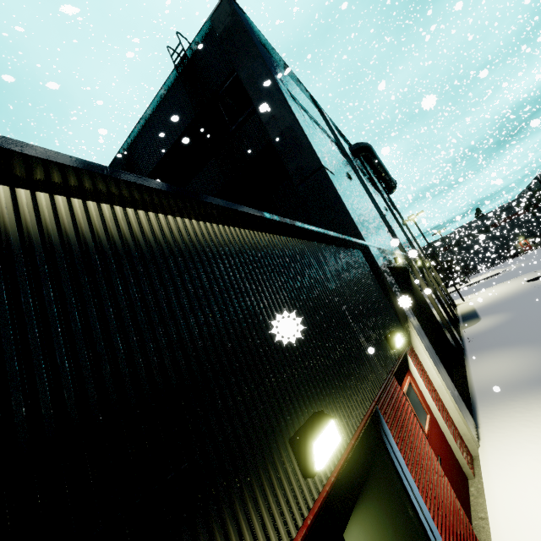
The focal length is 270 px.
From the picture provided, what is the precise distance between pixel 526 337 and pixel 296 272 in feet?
39.7

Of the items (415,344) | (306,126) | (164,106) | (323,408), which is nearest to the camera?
(323,408)

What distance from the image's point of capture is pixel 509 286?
2361 cm

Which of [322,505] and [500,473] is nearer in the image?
[322,505]

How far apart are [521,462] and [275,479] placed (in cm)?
570

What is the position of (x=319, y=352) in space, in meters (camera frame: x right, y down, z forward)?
(0.55, 0.90, 2.99)

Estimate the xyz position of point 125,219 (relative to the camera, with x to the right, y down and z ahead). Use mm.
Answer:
(-1002, -353, 1869)

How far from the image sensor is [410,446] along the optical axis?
359cm

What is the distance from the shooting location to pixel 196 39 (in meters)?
10.1

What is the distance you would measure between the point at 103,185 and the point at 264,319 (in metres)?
1.62

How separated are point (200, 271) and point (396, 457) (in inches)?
128

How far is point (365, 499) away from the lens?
8.49 feet

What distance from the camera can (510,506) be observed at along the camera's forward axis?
4.08 m

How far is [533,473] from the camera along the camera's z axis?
4.46 metres

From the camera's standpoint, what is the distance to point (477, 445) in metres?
5.65

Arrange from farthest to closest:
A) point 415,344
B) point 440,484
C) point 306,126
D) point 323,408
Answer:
point 306,126, point 415,344, point 440,484, point 323,408

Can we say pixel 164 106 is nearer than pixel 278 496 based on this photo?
No

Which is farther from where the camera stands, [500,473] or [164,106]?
[164,106]

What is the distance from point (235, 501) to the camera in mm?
1520

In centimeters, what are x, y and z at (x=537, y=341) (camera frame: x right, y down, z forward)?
(948, 254, 962)

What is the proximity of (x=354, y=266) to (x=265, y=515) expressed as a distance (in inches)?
188

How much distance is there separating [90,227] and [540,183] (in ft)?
341

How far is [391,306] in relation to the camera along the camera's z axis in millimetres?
6508
